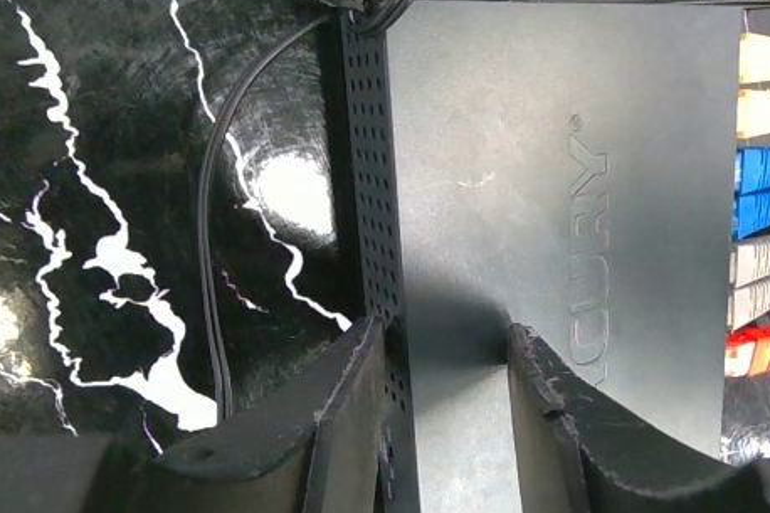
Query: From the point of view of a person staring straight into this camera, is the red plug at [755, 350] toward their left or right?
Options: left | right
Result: left
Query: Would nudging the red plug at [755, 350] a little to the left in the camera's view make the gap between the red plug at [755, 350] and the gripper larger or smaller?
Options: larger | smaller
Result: smaller
